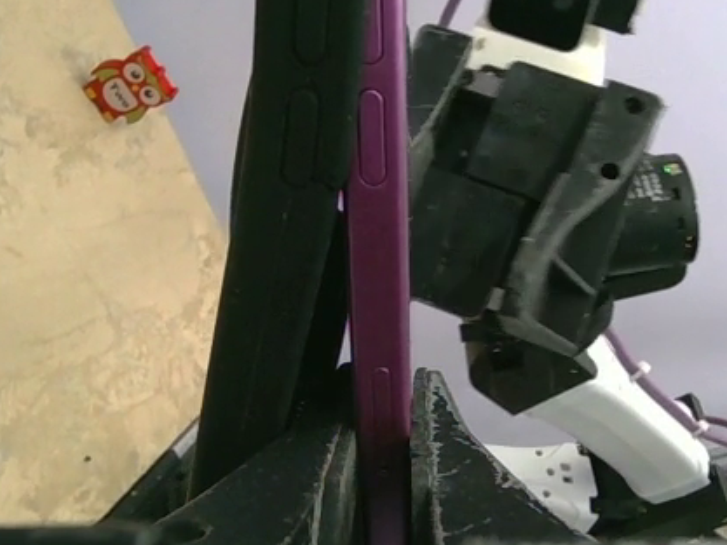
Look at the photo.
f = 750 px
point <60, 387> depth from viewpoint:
538 mm
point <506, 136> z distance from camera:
279 mm
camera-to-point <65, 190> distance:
610 mm
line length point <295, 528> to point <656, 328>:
752 mm
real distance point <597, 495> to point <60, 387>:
394 mm
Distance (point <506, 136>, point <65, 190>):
438 mm
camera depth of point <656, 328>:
757 mm
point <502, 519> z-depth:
75 mm
